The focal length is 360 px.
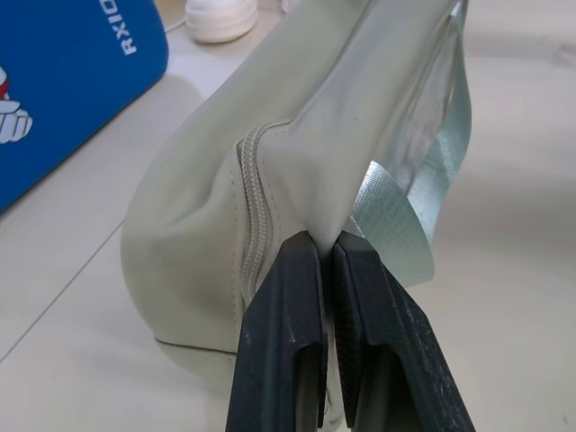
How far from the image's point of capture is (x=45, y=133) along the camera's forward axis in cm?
33.0

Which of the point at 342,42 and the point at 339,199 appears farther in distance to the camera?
the point at 342,42

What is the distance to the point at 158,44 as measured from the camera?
429mm

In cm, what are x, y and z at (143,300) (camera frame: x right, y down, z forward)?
(-5.1, 2.9, 12.4)

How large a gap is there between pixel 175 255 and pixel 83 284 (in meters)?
0.198

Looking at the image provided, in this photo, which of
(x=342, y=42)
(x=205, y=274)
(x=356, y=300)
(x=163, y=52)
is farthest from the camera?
(x=163, y=52)

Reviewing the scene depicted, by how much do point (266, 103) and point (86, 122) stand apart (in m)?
0.306

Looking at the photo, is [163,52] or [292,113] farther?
[163,52]

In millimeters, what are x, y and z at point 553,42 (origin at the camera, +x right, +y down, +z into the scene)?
(298, -196, 394)

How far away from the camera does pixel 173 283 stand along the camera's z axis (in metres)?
0.119

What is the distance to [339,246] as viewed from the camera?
0.275 feet

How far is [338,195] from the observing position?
0.091m

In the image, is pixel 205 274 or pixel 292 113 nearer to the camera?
pixel 205 274

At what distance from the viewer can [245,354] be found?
0.198 feet

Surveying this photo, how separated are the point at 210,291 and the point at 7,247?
0.276 m

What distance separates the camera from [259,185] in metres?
0.104

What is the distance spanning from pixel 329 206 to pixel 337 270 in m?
0.018

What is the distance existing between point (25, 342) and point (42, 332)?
0.012 m

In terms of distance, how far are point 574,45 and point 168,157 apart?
47.3 centimetres

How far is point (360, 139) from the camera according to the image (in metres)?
0.102

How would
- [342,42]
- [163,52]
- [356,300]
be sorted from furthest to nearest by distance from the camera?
[163,52] > [342,42] > [356,300]

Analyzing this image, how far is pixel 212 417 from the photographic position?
19.2cm

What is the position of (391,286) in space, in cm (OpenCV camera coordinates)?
(2.1, 1.4, 7.0)
